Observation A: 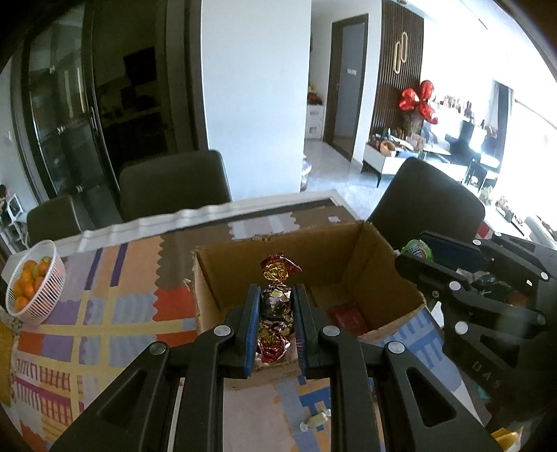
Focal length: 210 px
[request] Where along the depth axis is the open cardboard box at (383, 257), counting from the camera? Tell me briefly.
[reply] 10.0 inches, roughly.
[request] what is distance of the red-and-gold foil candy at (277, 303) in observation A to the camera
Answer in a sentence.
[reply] It's about 4.2 inches away.
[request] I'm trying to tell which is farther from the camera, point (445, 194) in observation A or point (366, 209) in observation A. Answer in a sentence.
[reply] It would be point (366, 209) in observation A.
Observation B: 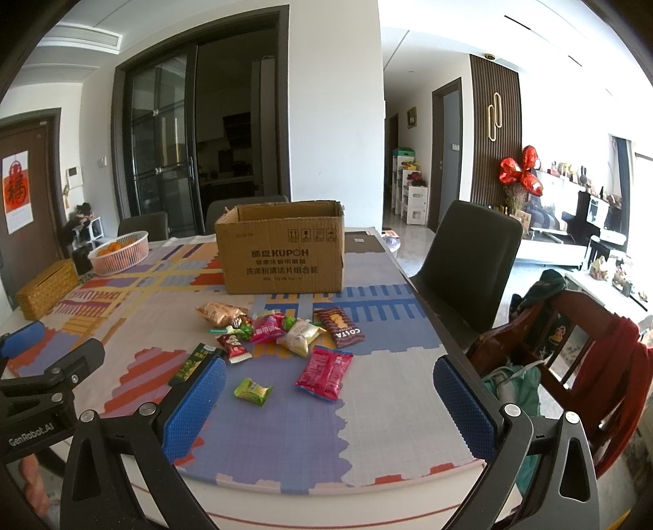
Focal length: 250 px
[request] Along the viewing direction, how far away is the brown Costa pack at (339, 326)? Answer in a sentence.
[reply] The camera is 14.8 inches from the brown Costa pack at (339, 326).
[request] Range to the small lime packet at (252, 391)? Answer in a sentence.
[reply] I'd say 10.2 inches.
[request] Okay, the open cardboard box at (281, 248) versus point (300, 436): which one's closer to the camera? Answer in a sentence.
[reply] Point (300, 436) is nearer.
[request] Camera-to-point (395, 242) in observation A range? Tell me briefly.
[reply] Roughly 27.7 inches from the viewpoint.
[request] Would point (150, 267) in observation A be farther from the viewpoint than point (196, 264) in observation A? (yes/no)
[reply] Yes.
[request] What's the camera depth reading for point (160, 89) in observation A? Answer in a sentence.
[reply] I'd estimate 39.0 inches.
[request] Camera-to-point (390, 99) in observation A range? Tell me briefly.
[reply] 70.1 inches.
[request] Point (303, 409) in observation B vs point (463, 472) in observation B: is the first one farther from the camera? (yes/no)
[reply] Yes.
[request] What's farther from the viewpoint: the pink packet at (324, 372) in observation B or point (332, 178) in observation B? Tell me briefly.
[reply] Point (332, 178) in observation B, I'd say.
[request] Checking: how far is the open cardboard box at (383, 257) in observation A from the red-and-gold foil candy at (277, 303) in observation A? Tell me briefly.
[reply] approx 8.0 inches
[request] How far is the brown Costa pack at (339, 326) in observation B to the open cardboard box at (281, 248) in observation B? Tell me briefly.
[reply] About 6.6 inches apart.
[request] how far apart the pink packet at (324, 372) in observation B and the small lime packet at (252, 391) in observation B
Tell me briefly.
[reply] Roughly 3.5 inches in a straight line.
